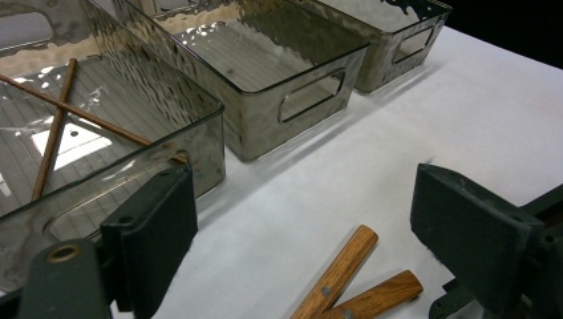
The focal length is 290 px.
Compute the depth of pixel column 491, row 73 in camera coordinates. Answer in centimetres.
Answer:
42 cm
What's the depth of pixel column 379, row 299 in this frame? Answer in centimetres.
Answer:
18 cm
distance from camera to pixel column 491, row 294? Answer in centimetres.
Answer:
7 cm
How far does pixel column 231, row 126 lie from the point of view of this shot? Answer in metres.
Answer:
0.24 m
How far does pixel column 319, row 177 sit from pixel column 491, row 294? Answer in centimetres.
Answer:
19 cm
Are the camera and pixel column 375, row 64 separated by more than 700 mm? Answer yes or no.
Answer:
no
